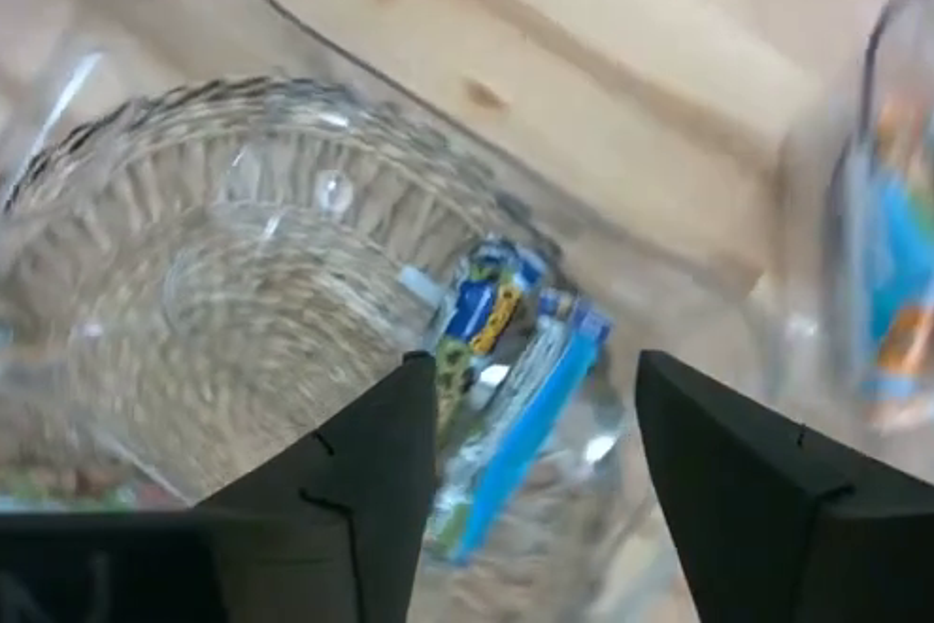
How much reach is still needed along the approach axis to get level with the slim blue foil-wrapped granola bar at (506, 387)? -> ~134 millimeters
